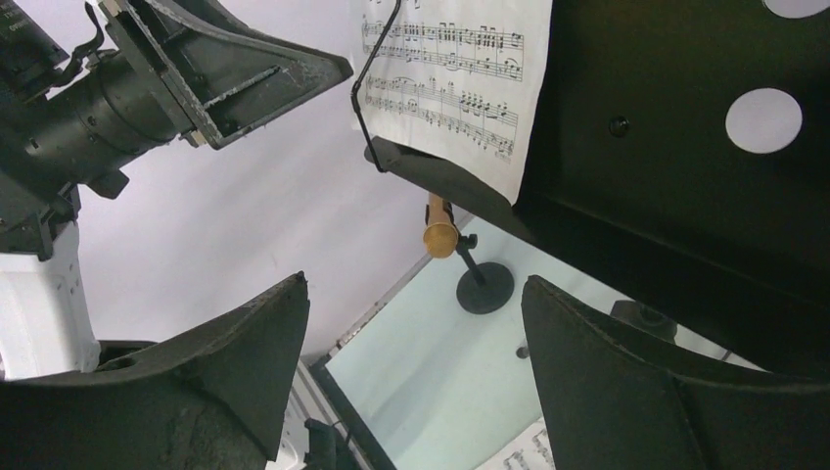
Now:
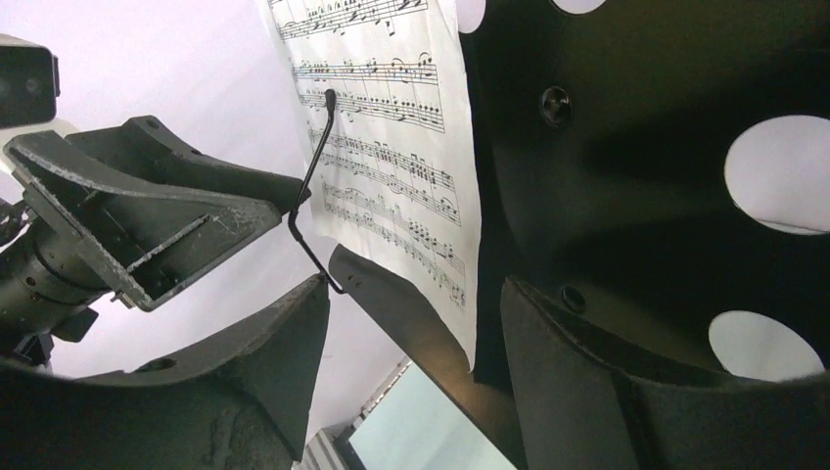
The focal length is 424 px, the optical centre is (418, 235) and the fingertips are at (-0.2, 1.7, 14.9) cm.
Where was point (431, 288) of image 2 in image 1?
[473, 154]
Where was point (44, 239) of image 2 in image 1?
[111, 80]
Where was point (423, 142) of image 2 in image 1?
[498, 11]
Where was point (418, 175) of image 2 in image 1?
[484, 44]
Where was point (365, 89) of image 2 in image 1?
out of view
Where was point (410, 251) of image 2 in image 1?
[455, 126]
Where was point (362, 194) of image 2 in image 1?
[411, 81]
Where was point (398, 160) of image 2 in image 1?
[464, 36]
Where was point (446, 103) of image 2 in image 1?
out of view
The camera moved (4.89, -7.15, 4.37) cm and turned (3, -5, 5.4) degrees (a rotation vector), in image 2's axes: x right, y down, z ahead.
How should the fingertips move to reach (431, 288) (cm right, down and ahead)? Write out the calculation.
Same point in image 1: (473, 154)
Lens distortion: small
Without the rotation = (473, 154) rotated by (-3, 5, -5.4) degrees = (504, 169)
Parallax in y = 169 − 288 = -119 px
Pixels from centre = 169 − 235 = -66 px
Depth = (focal length × move down − pixels from centre × move ahead) ÷ parallax = (424 × (-7.15) − (-66) × 4.37) ÷ (-119) = (-3031.6 − (-288.42)) ÷ (-119) = -2743.18 ÷ (-119) = 23.1 cm
Right of the camera = (x − centre x) × depth ÷ focal length = (431 − 418) × 23.1 ÷ 424 = 0.7 cm
Down from the camera = (y − centre y) × depth ÷ focal length = (288 − 235) × 23.1 ÷ 424 = 2.9 cm
Offset = (right, down, depth) − fingertips = (0.7, 2.9, 23.1) − (-0.2, 1.7, 14.9) = (0.9, 1.2, 8.2) cm
Would closing now pinch that exact spot? no
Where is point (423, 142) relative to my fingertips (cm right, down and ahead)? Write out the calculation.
Same point in image 1: (498, 11)
Lens distortion: small
Without the rotation = (498, 11) rotated by (-3, 5, -5.4) degrees = (514, 27)
Parallax in y = 27 − 142 = -115 px
Pixels from centre = 27 − 235 = -208 px
Depth = (focal length × move down − pixels from centre × move ahead) ÷ parallax = (424 × (-7.15) − (-208) × 4.37) ÷ (-115) = (-3031.6 − (-908.96)) ÷ (-115) = -2122.64 ÷ (-115) = 18.5 cm
Right of the camera = (x − centre x) × depth ÷ focal length = (423 − 418) × 18.5 ÷ 424 = 0.2 cm
Down from the camera = (y − centre y) × depth ÷ focal length = (142 − 235) × 18.5 ÷ 424 = -4.1 cm
Offset = (right, down, depth) − fingertips = (0.2, -4.1, 18.5) − (-0.2, 1.7, 14.9) = (0.4, -5.8, 3.6) cm
Would closing now pinch that exact spot? no
